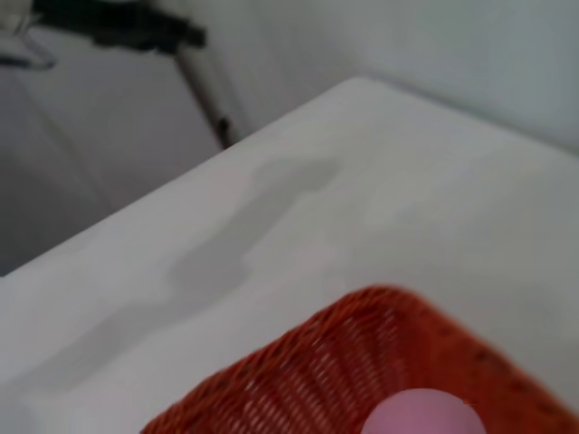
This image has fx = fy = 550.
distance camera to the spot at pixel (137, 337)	54.3 centimeters
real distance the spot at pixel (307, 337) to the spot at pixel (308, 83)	58.6 centimeters
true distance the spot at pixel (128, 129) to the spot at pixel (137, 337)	63.9 centimeters
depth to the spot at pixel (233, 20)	91.3 centimeters
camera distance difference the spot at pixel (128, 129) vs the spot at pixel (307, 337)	71.8 centimeters
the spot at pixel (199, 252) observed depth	61.4 centimeters
